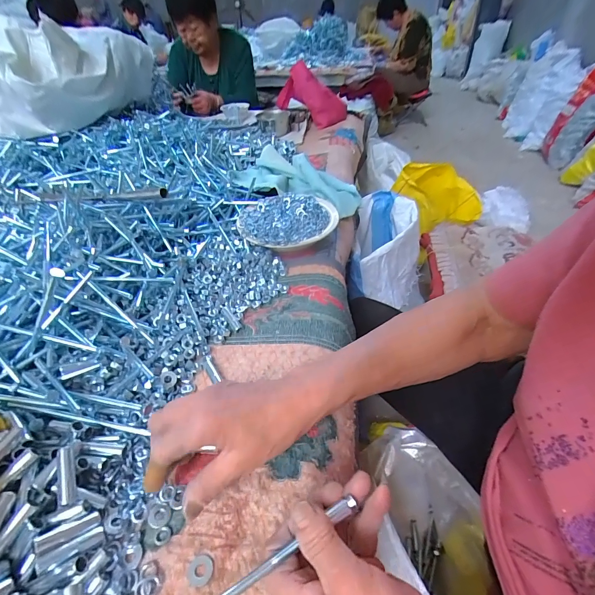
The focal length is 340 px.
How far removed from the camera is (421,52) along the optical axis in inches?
84.75

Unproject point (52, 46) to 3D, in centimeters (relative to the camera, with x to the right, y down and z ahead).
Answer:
(-47.8, -49.1, 65.7)

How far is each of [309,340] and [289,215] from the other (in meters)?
0.255

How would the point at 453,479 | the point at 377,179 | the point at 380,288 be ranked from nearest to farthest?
the point at 453,479, the point at 380,288, the point at 377,179

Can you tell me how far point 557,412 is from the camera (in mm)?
244

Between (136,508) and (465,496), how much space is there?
0.479 m

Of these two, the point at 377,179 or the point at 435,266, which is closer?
the point at 435,266

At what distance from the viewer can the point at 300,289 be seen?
48.2 centimetres

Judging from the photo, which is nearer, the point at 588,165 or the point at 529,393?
the point at 529,393

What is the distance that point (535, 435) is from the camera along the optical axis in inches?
10.15

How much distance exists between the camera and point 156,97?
0.940 metres

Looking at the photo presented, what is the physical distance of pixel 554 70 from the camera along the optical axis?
5.801 feet

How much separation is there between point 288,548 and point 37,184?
797mm

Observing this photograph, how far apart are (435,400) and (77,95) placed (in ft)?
2.983

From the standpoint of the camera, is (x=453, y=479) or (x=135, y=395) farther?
(x=453, y=479)

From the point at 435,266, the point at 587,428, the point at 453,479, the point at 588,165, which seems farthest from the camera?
the point at 588,165

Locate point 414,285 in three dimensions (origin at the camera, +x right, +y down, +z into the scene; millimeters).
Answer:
(301, -31, 860)

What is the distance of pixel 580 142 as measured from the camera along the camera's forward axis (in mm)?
1631

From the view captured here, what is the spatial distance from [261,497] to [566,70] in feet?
7.860

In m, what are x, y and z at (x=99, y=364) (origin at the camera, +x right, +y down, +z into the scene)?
(-0.209, 0.070, 0.353)

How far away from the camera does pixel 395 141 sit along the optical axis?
231.4 centimetres

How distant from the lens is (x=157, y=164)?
0.673m

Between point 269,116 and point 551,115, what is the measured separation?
1537 mm
